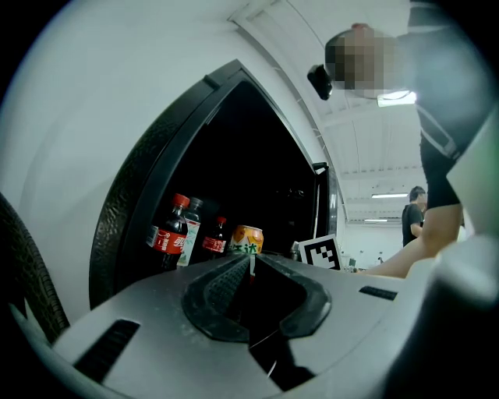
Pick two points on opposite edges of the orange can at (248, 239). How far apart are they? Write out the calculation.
True size ≈ 5.6 cm
Endpoints: (232, 236), (262, 242)
Size in the image = √((262 - 232)² + (242 - 236)²) = 31 px
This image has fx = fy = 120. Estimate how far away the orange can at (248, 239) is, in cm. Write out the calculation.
Distance = focal length × true size / size in the image = 120 × 5.6 / 31 = 21.7 cm
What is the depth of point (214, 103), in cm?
9.8
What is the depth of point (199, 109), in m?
0.088
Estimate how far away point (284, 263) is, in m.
0.086
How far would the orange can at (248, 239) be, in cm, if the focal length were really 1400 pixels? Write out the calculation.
Distance = focal length × true size / size in the image = 1400 × 5.6 / 31 = 252.9 cm
